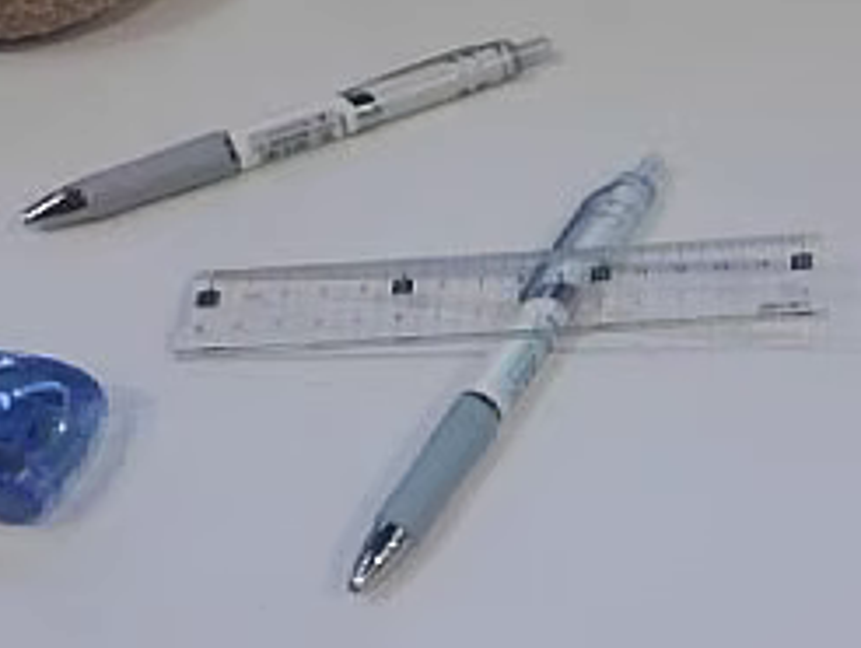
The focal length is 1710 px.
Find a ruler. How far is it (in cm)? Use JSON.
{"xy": [705, 281], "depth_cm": 43.0}
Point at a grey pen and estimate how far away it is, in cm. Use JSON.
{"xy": [456, 71], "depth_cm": 47.4}
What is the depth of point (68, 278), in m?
0.435
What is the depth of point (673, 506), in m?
0.394
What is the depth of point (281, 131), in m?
0.458
